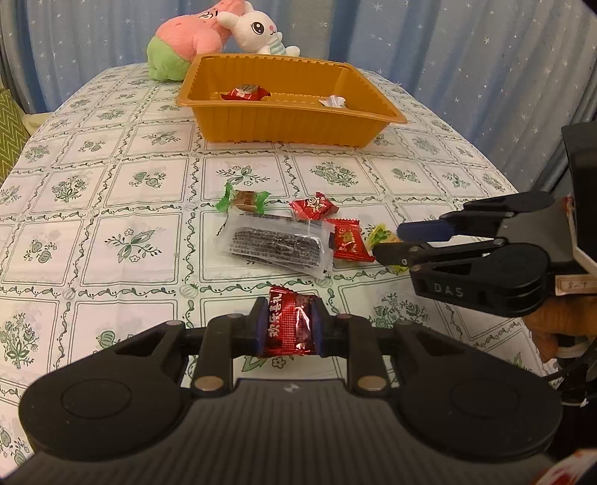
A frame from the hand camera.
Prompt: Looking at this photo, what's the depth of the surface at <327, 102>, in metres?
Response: approximately 0.393 m

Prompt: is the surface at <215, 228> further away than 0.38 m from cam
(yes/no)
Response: no

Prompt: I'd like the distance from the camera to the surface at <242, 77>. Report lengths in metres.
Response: approximately 0.402 m

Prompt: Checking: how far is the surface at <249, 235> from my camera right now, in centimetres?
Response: approximately 20.5 cm

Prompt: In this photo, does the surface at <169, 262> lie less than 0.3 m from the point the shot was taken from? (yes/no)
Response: yes

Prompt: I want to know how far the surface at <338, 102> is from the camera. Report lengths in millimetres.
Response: approximately 385 mm

